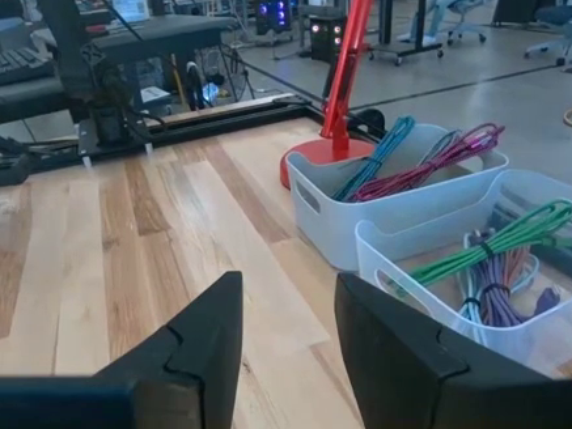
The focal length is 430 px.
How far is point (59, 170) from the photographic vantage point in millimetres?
683

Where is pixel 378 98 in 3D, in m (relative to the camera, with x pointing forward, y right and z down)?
(3.868, 0.806, -1.020)

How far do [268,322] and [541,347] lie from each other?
0.195 m

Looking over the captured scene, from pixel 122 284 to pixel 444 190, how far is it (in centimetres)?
32.1

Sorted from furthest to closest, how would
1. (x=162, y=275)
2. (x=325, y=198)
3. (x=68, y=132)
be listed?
(x=68, y=132), (x=162, y=275), (x=325, y=198)

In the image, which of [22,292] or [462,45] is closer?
[22,292]

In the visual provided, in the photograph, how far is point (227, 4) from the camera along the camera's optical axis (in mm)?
5037

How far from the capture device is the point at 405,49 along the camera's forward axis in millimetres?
5024

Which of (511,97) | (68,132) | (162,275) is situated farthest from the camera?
(511,97)

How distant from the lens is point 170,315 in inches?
14.88

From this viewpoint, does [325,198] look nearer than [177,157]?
Yes

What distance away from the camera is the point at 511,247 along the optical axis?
1.237 feet

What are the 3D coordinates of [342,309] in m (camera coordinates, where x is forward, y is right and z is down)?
(0.100, 0.013, 0.022)

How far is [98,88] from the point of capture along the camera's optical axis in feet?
2.191

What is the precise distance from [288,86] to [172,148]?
11.674 feet

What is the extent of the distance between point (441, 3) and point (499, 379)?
240.50 inches

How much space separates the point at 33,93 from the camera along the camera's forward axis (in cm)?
92.2

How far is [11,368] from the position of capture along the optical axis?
330mm

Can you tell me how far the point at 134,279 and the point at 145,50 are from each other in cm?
82.3

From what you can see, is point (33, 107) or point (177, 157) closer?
point (177, 157)

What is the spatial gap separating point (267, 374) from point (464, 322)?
0.144 m

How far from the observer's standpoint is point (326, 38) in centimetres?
503.0

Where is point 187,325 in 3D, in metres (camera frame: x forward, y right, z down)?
(0.075, -0.018, 0.020)
